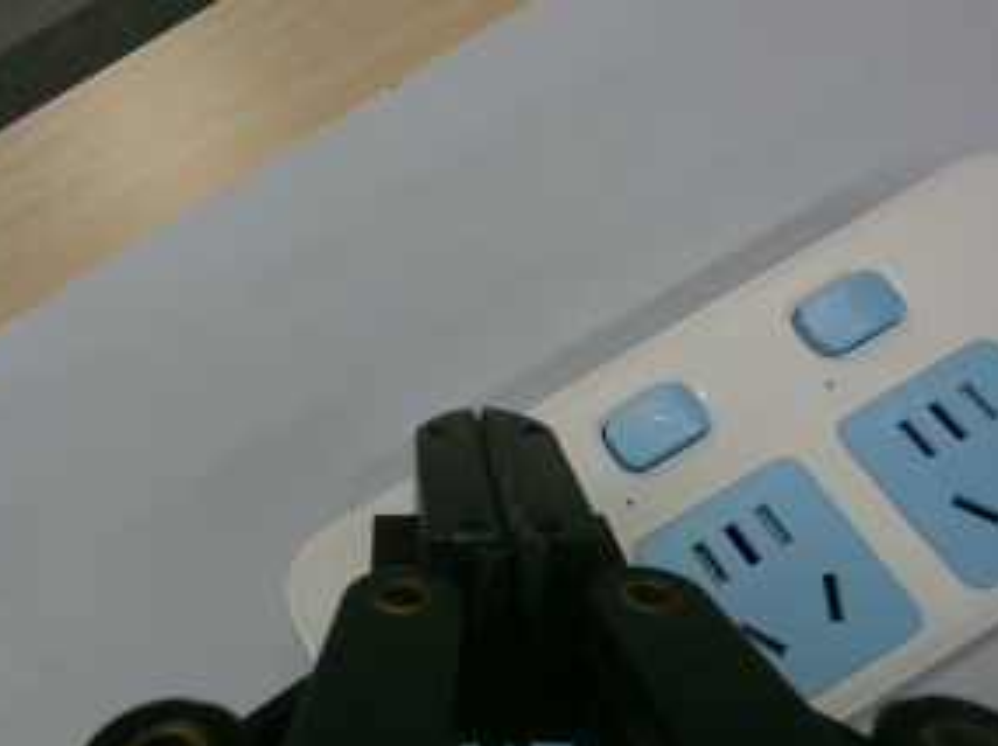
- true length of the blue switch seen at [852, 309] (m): 0.019
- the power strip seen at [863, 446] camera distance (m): 0.130
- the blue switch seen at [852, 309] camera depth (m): 0.138
